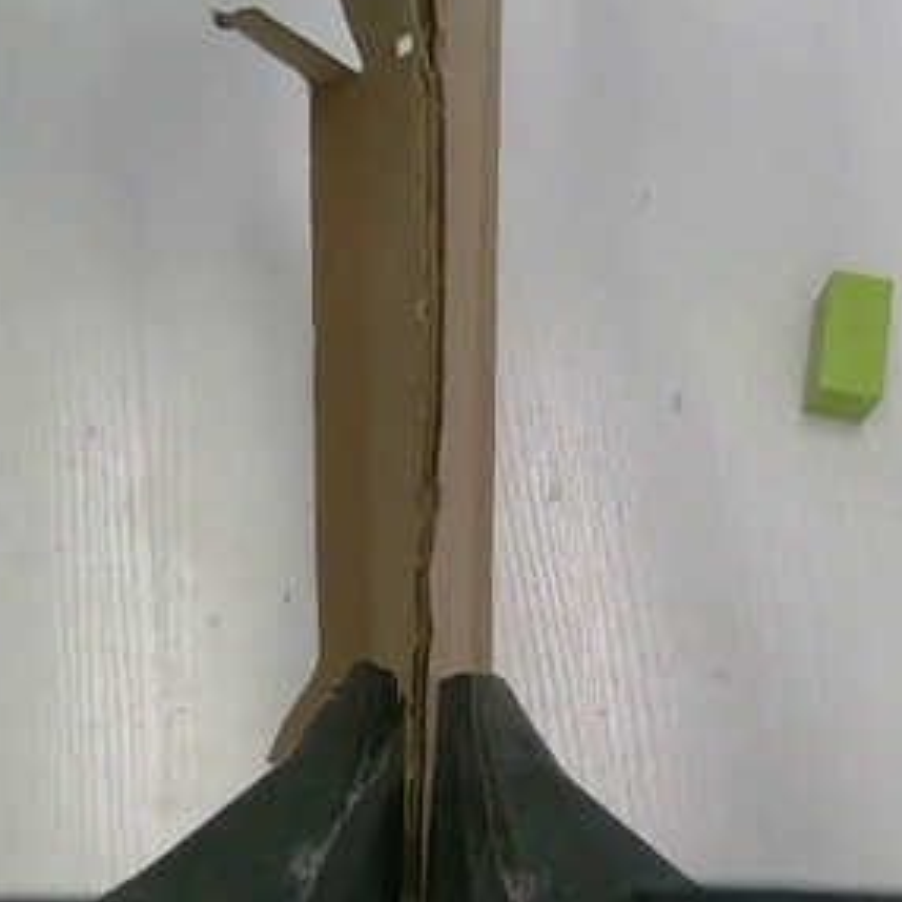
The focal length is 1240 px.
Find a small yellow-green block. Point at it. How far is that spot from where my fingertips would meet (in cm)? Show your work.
Where the fingertips would meet: pixel (425, 697), depth ≈ 14.9 cm
Small yellow-green block: pixel (849, 316), depth ≈ 46.9 cm
Ahead = object depth - fingertip depth = 46.9 - 14.9 = 32.0 cm
Right of the fingertips ≈ 15.6 cm
Down from the fingertips ≈ -10.4 cm
Distance = √(ahead² + right² + down²) = √(32.0² + 15.6² + (-10.4)²) = 37.1 cm
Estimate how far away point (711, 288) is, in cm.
49.9
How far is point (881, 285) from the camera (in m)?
0.472
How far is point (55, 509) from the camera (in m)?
0.479
